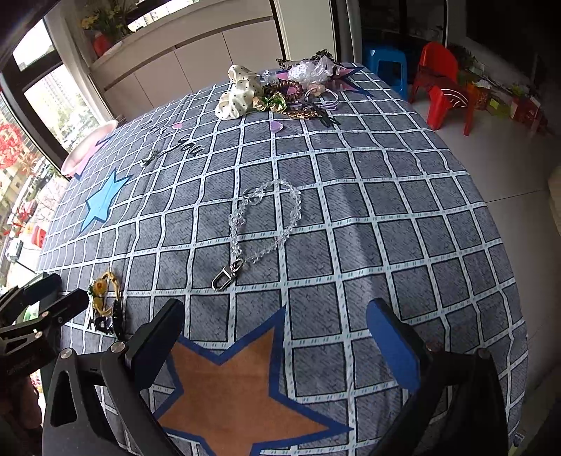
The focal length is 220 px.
Depth to the orange star at (231,392), please.
It's roughly 12.1 cm from the lens.
Determine the distance from the spot at (356,180) to the spot at (390,176).
Close to 3.8 cm.
Looking at this photo, what's the depth of the spot at (390,176)?
Roughly 18.3 cm.
I'd like the distance from the camera to the spot at (355,353).
Around 12.0 cm.
i need the depth for the spot at (408,104)
It's 24.2 cm away.
How far from the camera would you say the spot at (171,275) is?
I'd estimate 17.4 cm.
What's the as-the-crow-flies distance from the spot at (355,353) to the orange star at (231,392)?
They're about 8.9 cm apart.
